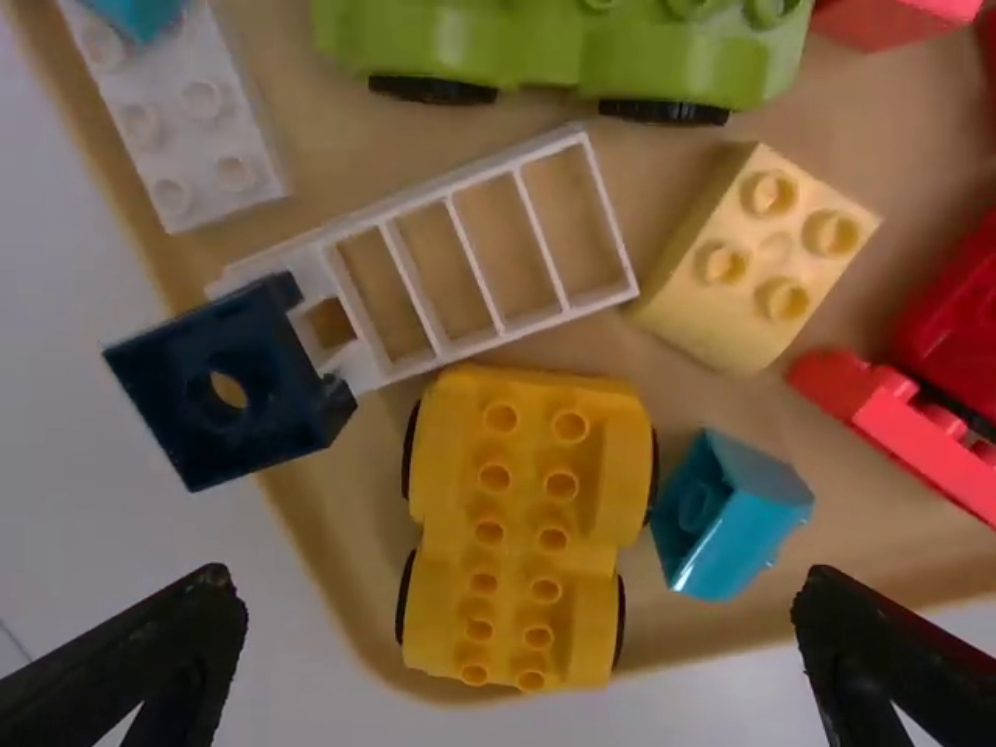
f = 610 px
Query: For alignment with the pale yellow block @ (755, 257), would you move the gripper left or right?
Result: right
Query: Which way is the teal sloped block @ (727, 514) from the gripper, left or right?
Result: right
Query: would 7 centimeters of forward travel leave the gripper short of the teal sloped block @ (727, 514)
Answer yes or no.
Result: no
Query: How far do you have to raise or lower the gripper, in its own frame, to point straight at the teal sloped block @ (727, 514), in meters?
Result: 0.021 meters down
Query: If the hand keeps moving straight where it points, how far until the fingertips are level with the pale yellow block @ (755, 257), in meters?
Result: 0.058 meters
